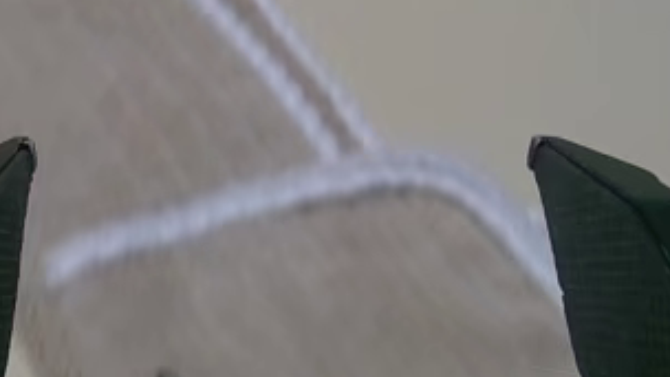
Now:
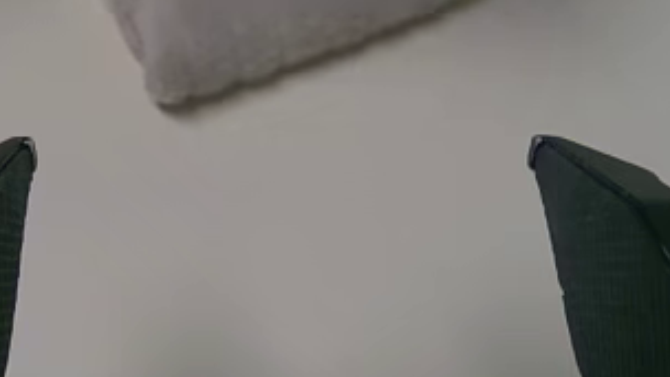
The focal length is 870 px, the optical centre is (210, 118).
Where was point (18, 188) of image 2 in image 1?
on the gripper
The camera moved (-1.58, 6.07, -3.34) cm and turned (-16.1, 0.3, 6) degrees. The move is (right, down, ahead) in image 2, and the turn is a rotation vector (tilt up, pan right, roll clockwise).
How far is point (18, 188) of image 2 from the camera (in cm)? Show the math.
Match in image 1: it moves with the camera, so can't triangulate
Depth: about 12.0 cm
